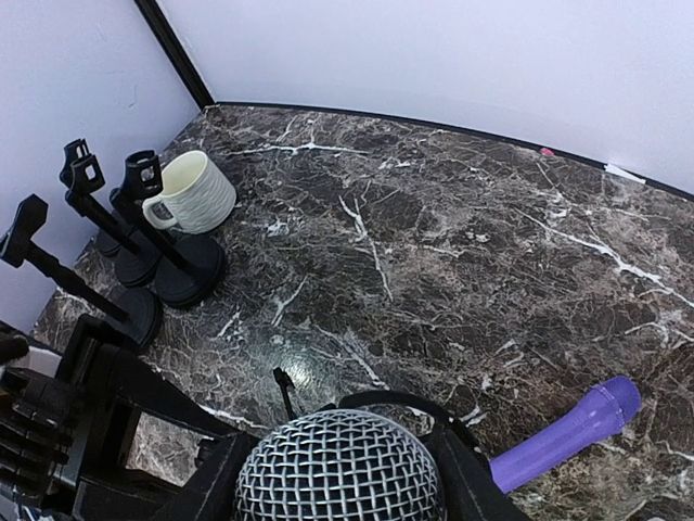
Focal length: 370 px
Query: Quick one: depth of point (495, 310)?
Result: Point (495, 310) has a depth from the camera of 35.2 cm.
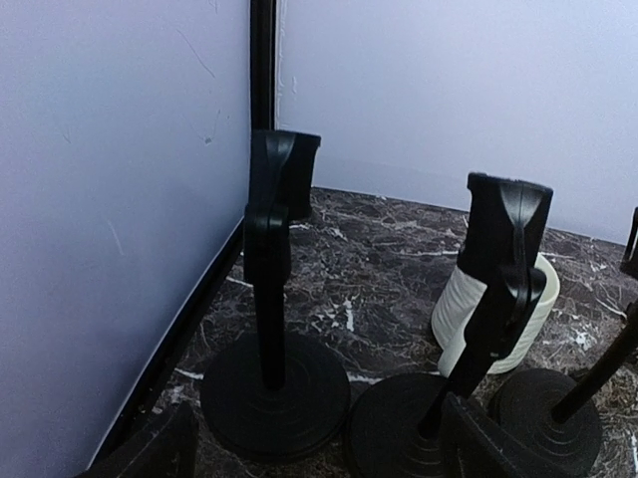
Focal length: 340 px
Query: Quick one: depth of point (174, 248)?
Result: Point (174, 248) has a depth from the camera of 33.6 cm.
